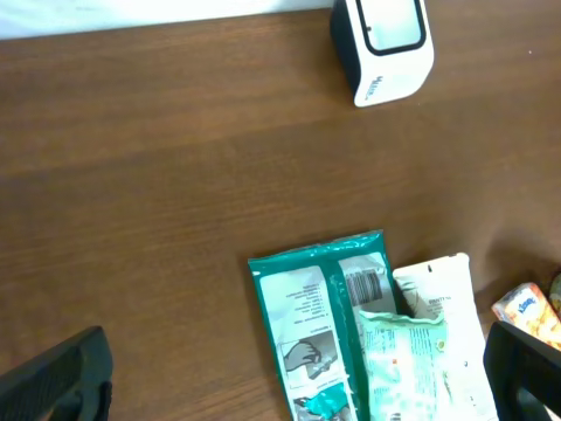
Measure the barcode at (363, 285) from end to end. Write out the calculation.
Physical span ≈ 3.1 cm
Edges: (360, 272), (368, 302)
Span in the image = √((368 − 360)² + (302 − 272)²) = 31 px
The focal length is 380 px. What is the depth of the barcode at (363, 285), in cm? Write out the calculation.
Depth = focal length × physical span / span in the image = 380 × 3.1 / 31 = 38.0 cm
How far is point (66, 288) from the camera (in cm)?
33.9
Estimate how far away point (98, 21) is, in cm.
40.5
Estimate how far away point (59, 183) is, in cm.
36.2
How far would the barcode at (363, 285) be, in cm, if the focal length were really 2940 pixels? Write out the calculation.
Depth = focal length × physical span / span in the image = 2940 × 3.1 / 31 = 294.0 cm
